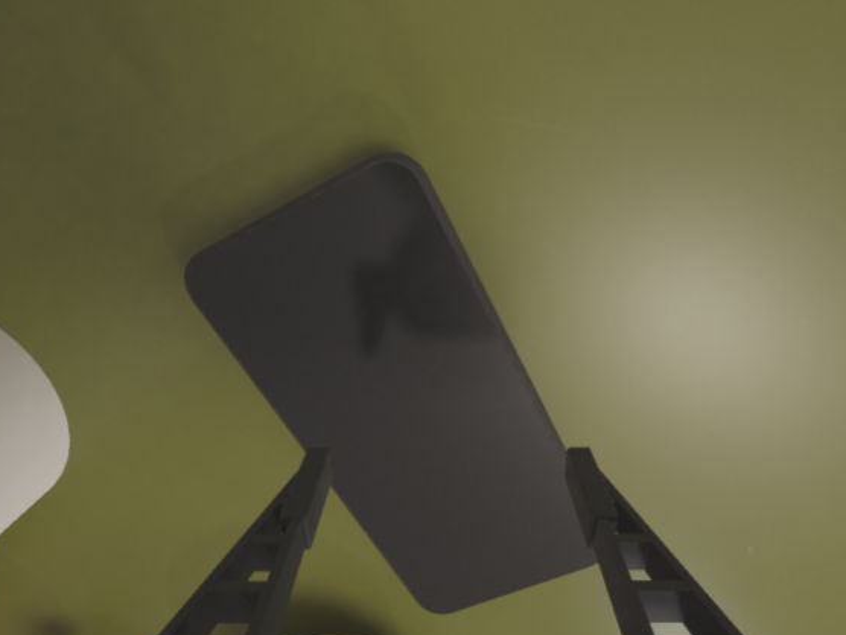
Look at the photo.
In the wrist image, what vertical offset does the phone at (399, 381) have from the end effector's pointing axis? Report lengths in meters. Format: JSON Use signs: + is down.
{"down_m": -0.003}
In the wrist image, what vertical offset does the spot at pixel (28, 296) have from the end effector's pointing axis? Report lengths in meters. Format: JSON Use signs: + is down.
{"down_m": -0.026}
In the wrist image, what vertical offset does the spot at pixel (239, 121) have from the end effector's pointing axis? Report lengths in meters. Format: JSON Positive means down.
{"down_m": -0.074}
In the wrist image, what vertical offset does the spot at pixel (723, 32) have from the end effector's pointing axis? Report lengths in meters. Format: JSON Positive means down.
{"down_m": -0.094}
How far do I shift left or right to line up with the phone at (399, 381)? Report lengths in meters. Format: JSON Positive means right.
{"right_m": -0.015}
